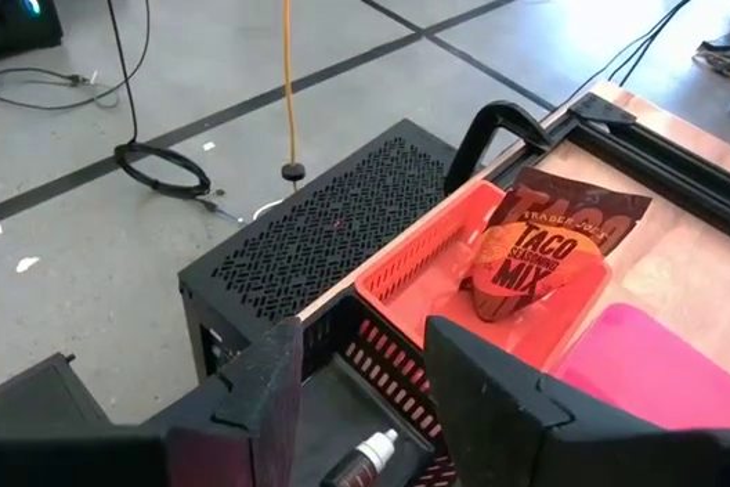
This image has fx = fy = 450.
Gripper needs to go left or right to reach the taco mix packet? right
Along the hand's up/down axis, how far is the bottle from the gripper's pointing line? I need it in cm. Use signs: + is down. +13.4
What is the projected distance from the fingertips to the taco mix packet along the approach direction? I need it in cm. 15.5
